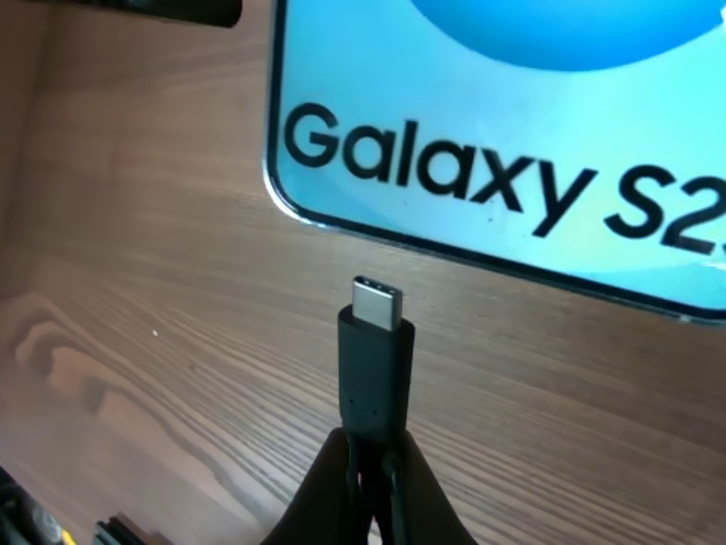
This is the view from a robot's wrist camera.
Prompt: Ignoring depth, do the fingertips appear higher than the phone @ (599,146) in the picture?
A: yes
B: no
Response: B

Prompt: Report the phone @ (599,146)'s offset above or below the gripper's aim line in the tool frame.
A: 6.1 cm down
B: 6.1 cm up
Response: B

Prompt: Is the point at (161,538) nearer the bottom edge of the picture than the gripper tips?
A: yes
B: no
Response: A

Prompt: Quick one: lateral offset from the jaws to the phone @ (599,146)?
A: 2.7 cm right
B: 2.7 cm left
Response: A

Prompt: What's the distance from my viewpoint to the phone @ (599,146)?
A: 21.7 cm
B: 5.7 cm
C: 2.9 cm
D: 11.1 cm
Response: B

